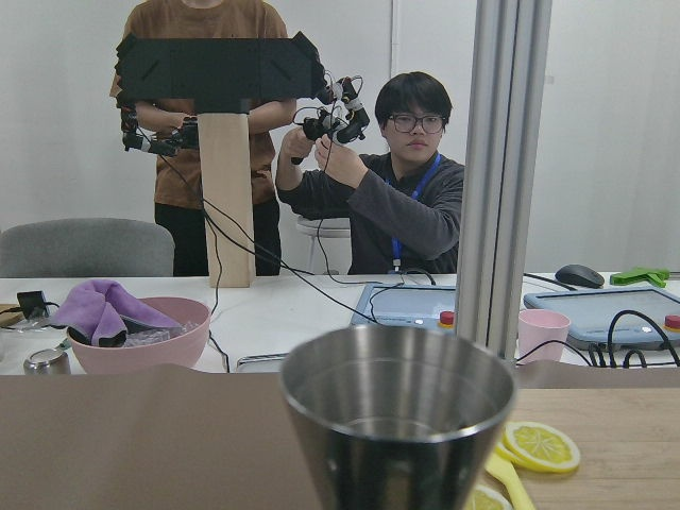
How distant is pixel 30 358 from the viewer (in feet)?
2.30

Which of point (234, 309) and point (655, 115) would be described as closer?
point (234, 309)

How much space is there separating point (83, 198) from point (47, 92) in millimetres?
489

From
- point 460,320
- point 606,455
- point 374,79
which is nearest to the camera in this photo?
point 606,455

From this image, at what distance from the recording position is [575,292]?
1.02 m

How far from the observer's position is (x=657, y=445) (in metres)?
0.40

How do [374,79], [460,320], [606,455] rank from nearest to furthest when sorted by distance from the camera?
[606,455] < [460,320] < [374,79]

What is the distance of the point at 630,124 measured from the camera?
2342mm

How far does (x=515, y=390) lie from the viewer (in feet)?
0.81

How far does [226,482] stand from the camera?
38.9 centimetres

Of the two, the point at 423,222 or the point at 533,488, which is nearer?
the point at 533,488

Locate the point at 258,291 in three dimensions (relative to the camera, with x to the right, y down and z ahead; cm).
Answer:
(-18.8, 7.8, 113.8)

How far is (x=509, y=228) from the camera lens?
0.49m

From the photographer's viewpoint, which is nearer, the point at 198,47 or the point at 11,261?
the point at 198,47

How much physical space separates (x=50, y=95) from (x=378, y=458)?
2.57 meters

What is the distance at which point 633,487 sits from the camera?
14.08 inches

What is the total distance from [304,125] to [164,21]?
77.2cm

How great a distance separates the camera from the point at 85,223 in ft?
4.17

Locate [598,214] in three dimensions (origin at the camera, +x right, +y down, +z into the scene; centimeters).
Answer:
(128.7, -21.8, 246.2)

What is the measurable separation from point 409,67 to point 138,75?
4.987ft

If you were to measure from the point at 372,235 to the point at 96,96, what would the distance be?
1.65 m

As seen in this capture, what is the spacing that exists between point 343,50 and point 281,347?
1.78 metres

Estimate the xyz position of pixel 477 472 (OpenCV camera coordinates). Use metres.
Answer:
(0.059, 0.092, 0.211)
